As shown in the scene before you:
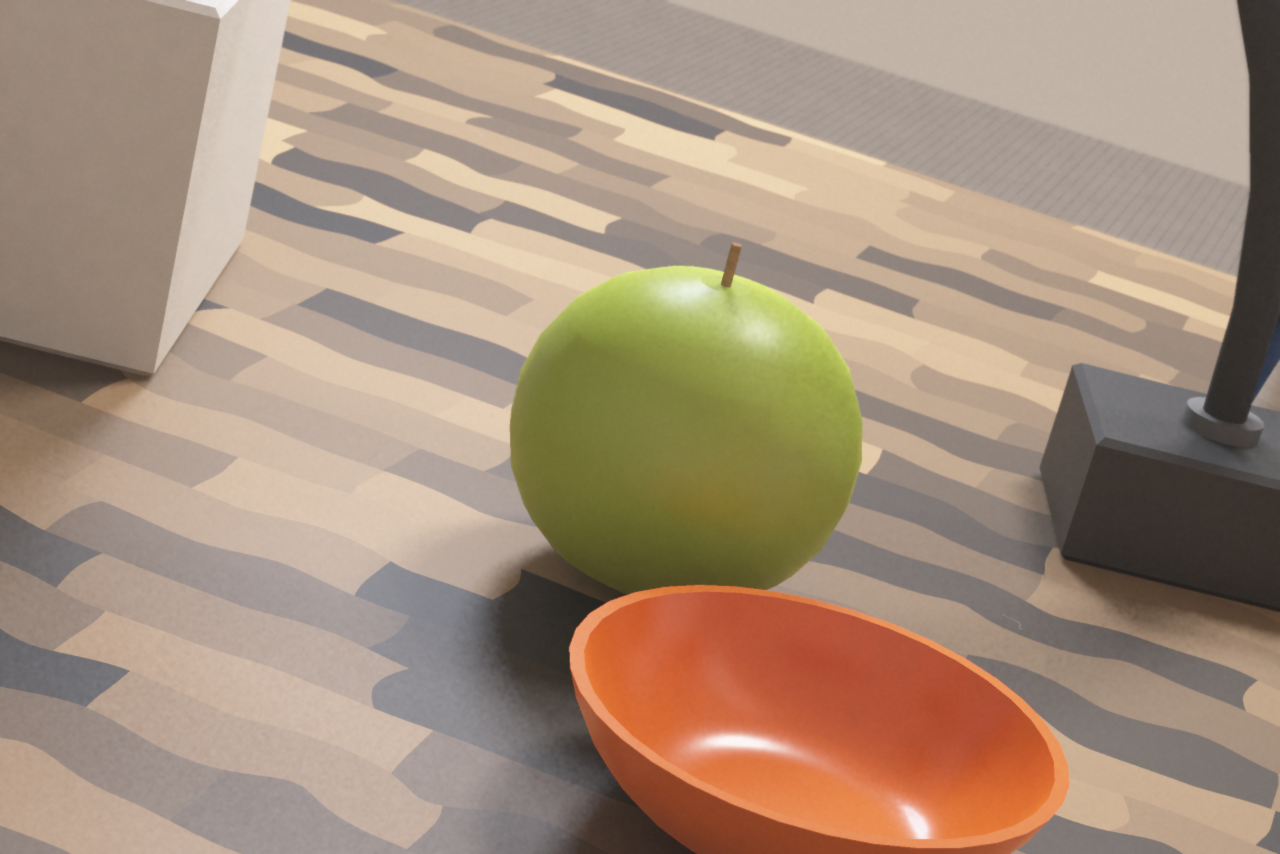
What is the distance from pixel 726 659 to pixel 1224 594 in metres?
0.203

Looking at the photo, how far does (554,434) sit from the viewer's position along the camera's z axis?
0.603 meters

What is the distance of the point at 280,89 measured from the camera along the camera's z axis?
964mm

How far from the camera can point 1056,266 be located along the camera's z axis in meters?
0.996

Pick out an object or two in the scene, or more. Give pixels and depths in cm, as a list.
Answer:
- bowl (807, 728): 57.5 cm

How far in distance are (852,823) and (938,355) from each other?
0.336 m

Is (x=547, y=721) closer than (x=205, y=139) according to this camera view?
Yes

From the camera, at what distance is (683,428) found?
0.590 metres

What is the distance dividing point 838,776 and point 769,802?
2.4 centimetres

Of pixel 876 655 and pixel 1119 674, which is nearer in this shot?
pixel 876 655

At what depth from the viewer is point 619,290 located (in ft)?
2.016

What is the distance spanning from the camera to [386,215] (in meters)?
0.858

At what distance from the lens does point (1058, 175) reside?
492.3cm

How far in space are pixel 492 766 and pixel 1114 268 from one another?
0.532 m

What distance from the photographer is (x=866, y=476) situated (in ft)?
2.445

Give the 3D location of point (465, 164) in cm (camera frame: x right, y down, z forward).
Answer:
(-6.1, -9.2, 93.3)

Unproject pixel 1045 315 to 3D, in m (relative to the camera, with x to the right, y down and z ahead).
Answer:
(0.142, -0.039, 0.933)
